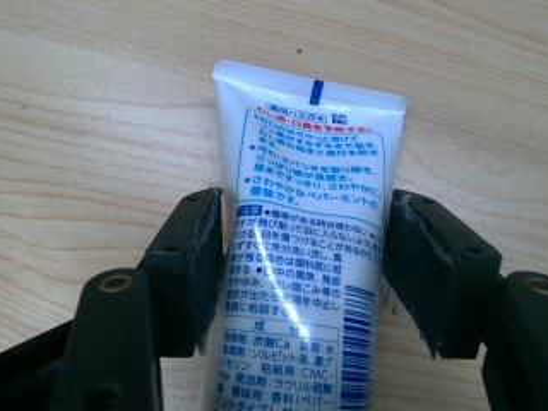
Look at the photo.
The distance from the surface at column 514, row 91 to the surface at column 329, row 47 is 6.7 cm.
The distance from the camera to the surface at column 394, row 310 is 11.1 cm.
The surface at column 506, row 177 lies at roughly 12.2 cm from the camera.
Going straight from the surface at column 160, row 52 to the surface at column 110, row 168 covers 4.5 cm.
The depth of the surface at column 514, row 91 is 12.9 cm.
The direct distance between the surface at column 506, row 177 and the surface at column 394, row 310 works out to 5.8 cm.
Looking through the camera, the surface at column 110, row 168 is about 12.0 cm away.
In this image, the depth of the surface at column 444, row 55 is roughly 13.2 cm.
